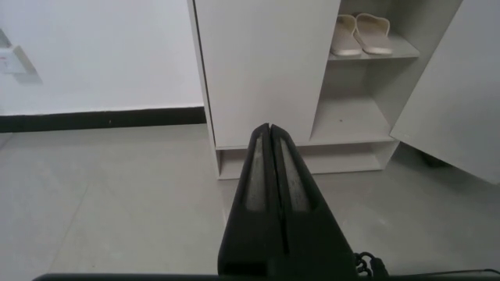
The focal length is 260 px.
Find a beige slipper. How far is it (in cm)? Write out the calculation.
Location: (372, 26)
Opposite edges: (354, 33), (387, 33)
Apparent size = 387 - 354 = 33 px
True size ≈ 8.2 cm
Depth = focal length × true size / apparent size = 260 × 8.2 / 33 = 64.6 cm
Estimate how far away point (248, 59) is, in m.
0.49
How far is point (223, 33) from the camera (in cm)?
45.2
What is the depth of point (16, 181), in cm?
78.4
